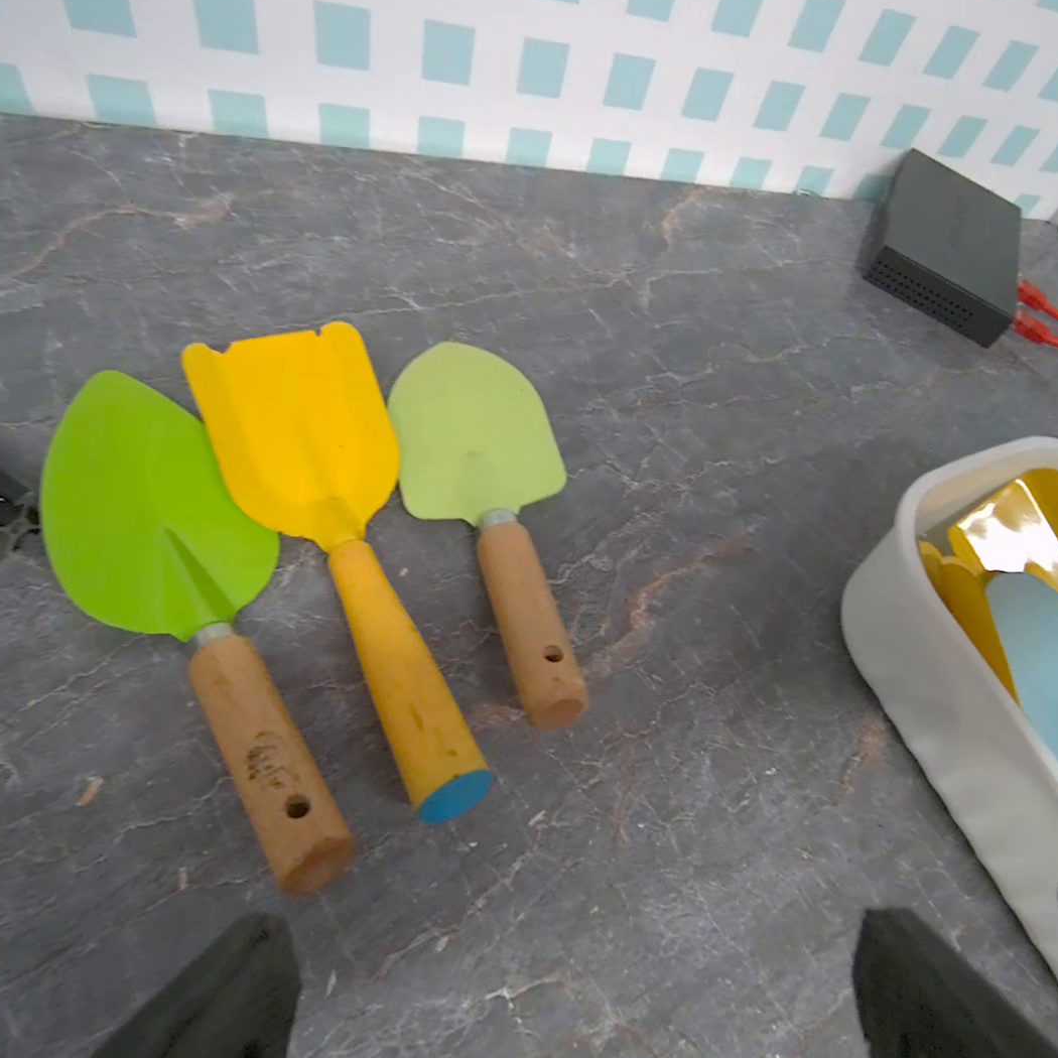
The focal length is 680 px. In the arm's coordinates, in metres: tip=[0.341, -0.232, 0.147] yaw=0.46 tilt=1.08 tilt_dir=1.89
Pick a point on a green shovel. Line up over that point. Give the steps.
Green shovel: pixel (156, 550)
Spot straight below the gripper: (454, 1007)
Gap right in the picture ≈ -0.121 m
Gap up in the picture ≈ 0.131 m
Picture right, in the arm's axes = (cos(yaw), sin(yaw)) = (cos(0.46), sin(0.46)) = (0.896, 0.444)
Picture up, in the arm's axes = (-sin(yaw), cos(yaw)) = (-0.444, 0.896)
Move = gap right × picture right + gap up × picture up = -0.121 × (0.896, 0.444) + 0.131 × (-0.444, 0.896) = (-0.167, 0.064) m
New position = tip + move = (0.341, -0.232) + (-0.167, 0.064) = (0.174, -0.168) m
Distance to move = √((-0.167)² + 0.064²) = 0.179 m
Lined up to begin with (within 0.02 m)? 0.179 ≥ 0.02, so no
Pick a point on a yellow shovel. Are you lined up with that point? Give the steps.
Yellow shovel: pixel (290, 395)
Spot straight below the gripper: (454, 1007)
Gap right in the picture ≈ -0.089 m
Gap up in the picture ≈ 0.203 m
Picture right, in the arm's axes = (cos(yaw), sin(yaw)) = (cos(0.46), sin(0.46)) = (0.896, 0.444)
Picture up, in the arm's axes = (-sin(yaw), cos(yaw)) = (-0.444, 0.896)
Move = gap right × picture right + gap up × picture up = -0.089 × (0.896, 0.444) + 0.203 × (-0.444, 0.896) = (-0.170, 0.142) m
New position = tip + move = (0.341, -0.232) + (-0.170, 0.142) = (0.171, -0.090) m
Distance to move = √((-0.170)² + 0.142²) = 0.222 m
Lined up (within 0.02 m)? 0.222 ≥ 0.02, so no
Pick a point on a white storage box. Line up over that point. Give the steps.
White storage box: pixel (1023, 814)
Spot straight below the gripper: (454, 1007)
Gap right in the picture ≈ 0.194 m
Gap up in the picture ≈ 0.056 m
Picture right, in the arm's axes = (cos(yaw), sin(yaw)) = (cos(0.46), sin(0.46)) = (0.896, 0.444)
Picture up, in the arm's axes = (-sin(yaw), cos(yaw)) = (-0.444, 0.896)
Move = gap right × picture right + gap up × picture up = 0.194 × (0.896, 0.444) + 0.056 × (-0.444, 0.896) = (0.149, 0.136) m
New position = tip + move = (0.341, -0.232) + (0.149, 0.136) = (0.490, -0.096) m
Distance to move = √(0.149² + 0.136²) = 0.202 m
Lined up to begin with (within 0.02 m)? 0.202 ≥ 0.02, so no
